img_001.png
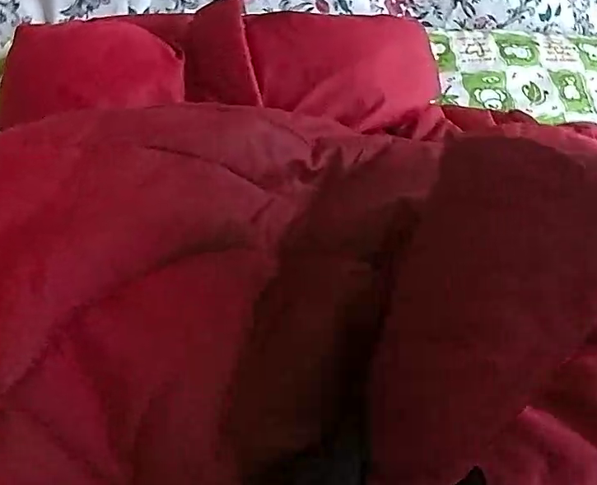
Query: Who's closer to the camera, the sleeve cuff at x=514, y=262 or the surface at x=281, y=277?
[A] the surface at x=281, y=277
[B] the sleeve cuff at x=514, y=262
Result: [B] the sleeve cuff at x=514, y=262
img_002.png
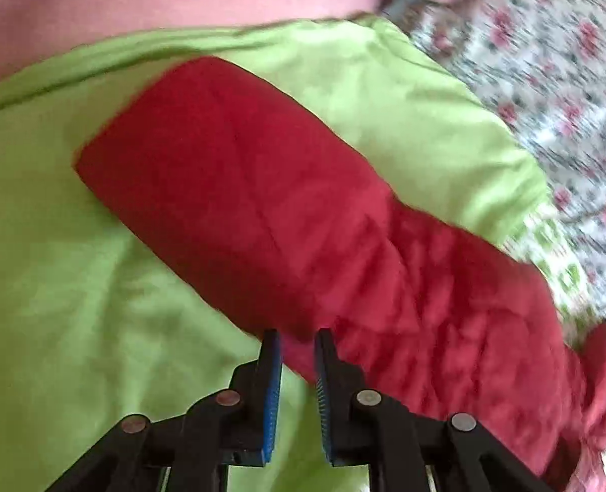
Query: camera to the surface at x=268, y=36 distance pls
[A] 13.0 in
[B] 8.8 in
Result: [B] 8.8 in
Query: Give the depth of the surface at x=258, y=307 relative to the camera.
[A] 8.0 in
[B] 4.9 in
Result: [B] 4.9 in
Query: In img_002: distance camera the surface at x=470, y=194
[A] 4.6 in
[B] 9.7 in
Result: [B] 9.7 in
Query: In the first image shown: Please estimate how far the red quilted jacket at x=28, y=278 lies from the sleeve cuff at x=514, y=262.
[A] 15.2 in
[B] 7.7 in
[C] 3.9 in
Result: [C] 3.9 in
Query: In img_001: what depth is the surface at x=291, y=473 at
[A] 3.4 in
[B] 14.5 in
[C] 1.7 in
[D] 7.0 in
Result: [A] 3.4 in
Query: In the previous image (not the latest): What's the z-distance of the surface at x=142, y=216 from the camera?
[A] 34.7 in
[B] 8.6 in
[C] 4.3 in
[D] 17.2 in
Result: [C] 4.3 in
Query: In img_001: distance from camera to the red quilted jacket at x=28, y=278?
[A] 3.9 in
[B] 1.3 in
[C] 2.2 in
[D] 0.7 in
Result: [A] 3.9 in
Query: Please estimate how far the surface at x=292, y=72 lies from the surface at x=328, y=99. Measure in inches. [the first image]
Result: 1.0 in
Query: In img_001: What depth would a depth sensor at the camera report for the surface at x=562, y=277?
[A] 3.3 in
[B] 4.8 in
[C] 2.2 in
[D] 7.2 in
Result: [A] 3.3 in
